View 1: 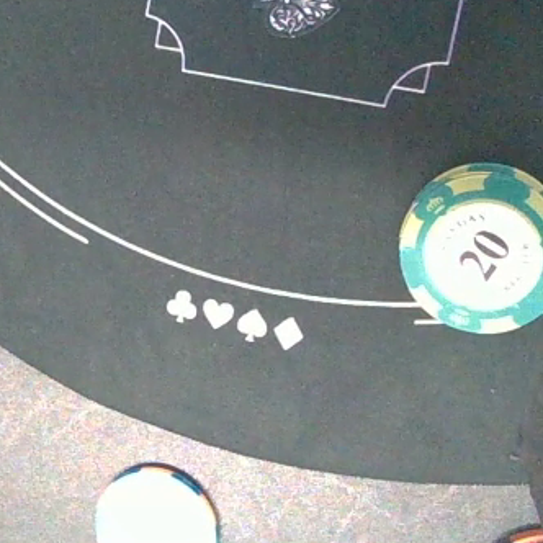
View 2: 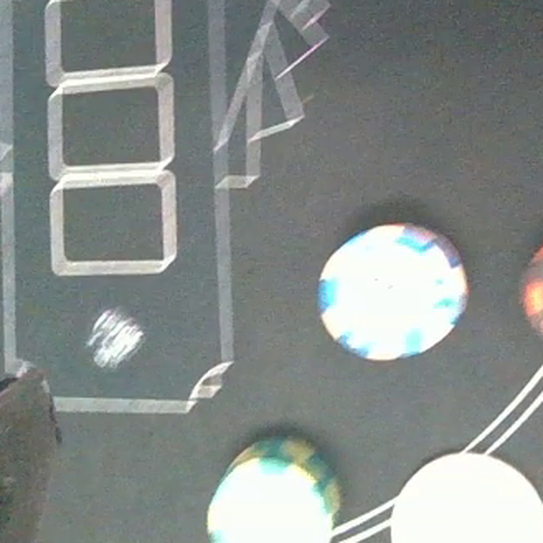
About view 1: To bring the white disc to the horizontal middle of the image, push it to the right.
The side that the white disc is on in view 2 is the right.
